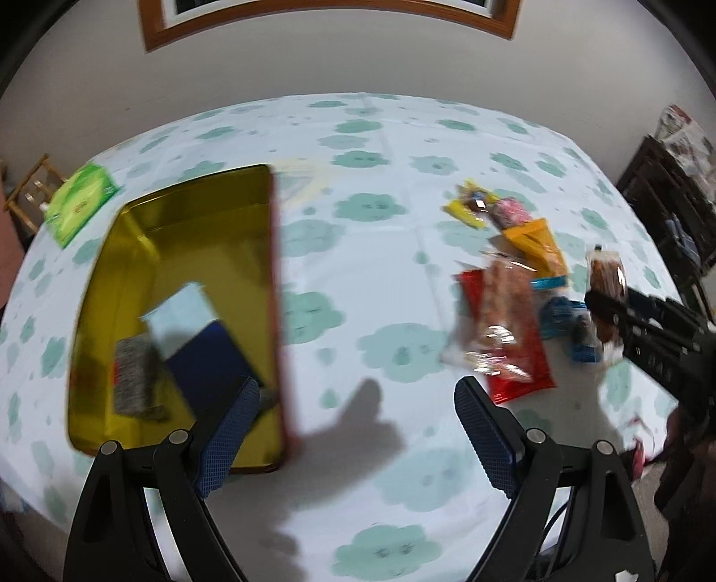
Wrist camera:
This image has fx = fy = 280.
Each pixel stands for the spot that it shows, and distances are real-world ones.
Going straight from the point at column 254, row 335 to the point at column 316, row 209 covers 13.7 centimeters.
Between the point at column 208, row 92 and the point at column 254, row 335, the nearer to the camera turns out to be the point at column 254, row 335.
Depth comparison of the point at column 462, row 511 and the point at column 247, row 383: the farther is the point at column 462, row 511.
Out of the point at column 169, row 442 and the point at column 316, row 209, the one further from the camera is the point at column 316, row 209.
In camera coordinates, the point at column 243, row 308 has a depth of 20.4 centimeters.
